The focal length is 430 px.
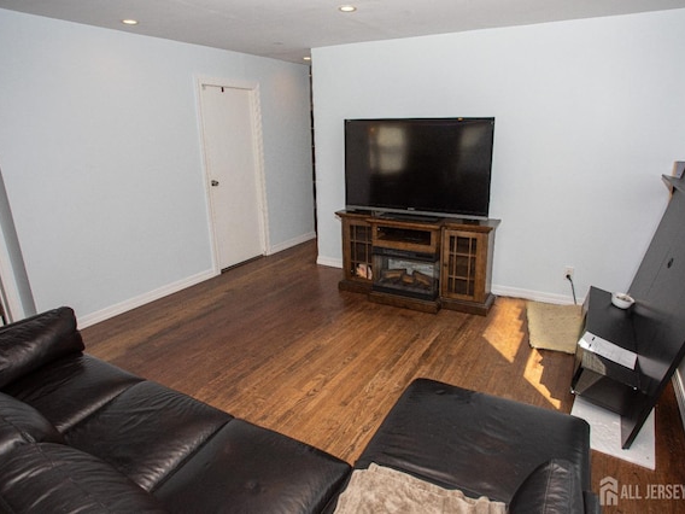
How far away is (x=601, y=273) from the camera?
3.63m

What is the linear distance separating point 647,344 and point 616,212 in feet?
4.98

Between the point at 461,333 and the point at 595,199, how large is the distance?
1543 mm

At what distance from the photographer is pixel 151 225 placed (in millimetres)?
4046

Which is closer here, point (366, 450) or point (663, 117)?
point (366, 450)

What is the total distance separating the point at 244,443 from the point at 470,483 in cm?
80

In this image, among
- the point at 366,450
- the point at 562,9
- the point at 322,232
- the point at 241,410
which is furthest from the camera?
the point at 322,232

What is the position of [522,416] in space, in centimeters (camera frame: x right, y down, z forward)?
(72, 63, 173)

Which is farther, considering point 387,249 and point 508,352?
point 387,249

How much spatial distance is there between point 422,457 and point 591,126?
3.05 m

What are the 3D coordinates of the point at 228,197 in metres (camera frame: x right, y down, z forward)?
(-1.28, -0.67, 4.86)

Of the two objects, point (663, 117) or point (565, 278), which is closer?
point (663, 117)

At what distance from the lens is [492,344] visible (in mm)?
3179

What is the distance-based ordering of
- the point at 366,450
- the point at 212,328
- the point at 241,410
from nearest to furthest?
1. the point at 366,450
2. the point at 241,410
3. the point at 212,328

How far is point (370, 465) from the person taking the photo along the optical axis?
147 centimetres

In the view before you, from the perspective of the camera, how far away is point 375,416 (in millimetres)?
2401

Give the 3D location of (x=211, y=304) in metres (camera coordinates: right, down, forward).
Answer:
(-1.22, 0.44, 4.04)

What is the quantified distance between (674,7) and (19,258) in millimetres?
4974

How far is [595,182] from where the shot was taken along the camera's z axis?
3478mm

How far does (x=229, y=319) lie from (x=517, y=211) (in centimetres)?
268

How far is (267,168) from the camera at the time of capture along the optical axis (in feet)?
17.2

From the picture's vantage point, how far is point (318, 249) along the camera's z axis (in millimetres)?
5058

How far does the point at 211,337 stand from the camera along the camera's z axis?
3.40 m
